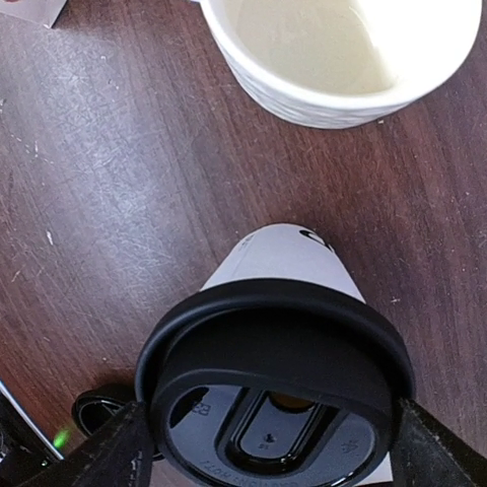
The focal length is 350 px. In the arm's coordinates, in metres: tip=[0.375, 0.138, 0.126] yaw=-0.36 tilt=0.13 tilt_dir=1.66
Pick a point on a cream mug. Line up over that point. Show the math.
Cream mug: at (324, 63)
Where the gripper would land: (270, 425)
Error right in the picture ≈ 0.025 m
Error up in the picture ≈ 0.119 m
Picture right, in the arm's axes = (cos(yaw), sin(yaw)) = (cos(-0.36), sin(-0.36)) = (0.936, -0.352)
Picture up, in the arm's axes = (-sin(yaw), cos(yaw)) = (0.352, 0.936)
Move = error right × picture right + error up × picture up = 0.025 × (0.936, -0.352) + 0.119 × (0.352, 0.936) = (0.065, 0.103) m
Target = tip + move = (0.375, 0.138) + (0.065, 0.103) = (0.440, 0.241) m
Length of the move = √(0.065² + 0.103²) = 0.122 m
Lined up to begin with (within 0.02 m)? 0.122 ≥ 0.02, so no
